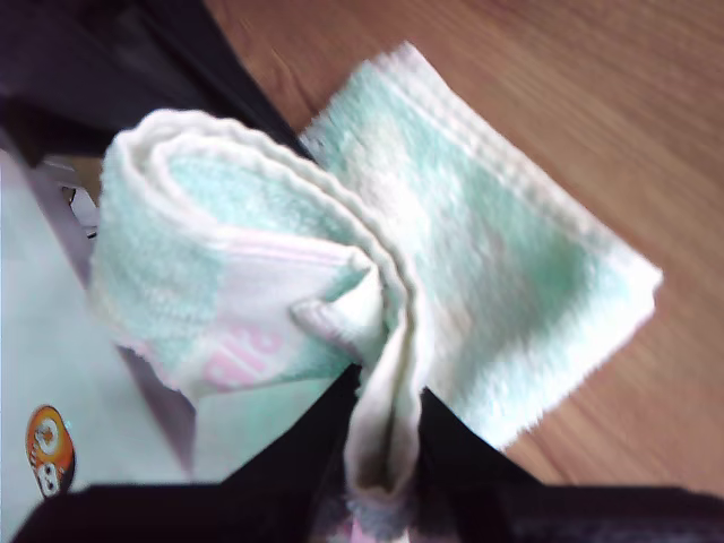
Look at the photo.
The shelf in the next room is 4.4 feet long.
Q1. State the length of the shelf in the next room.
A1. The shelf in the next room is 4.4 feet long.

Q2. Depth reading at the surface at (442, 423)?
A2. ~9.7 centimeters

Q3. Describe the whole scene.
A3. A gripper is holding a soft, pale green and white towel by its edge, so that it folds over on itself. Behind it is a brown wood-grain surface, and a pale surface with a small orange sticker-like marking is at the lower left.

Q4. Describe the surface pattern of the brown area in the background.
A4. Wood grain

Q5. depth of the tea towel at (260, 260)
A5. ~11.0 centimeters

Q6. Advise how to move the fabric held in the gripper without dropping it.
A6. Keep a steady grip on the pinched edge and lift it slowly so the fabric doesn't slip out.

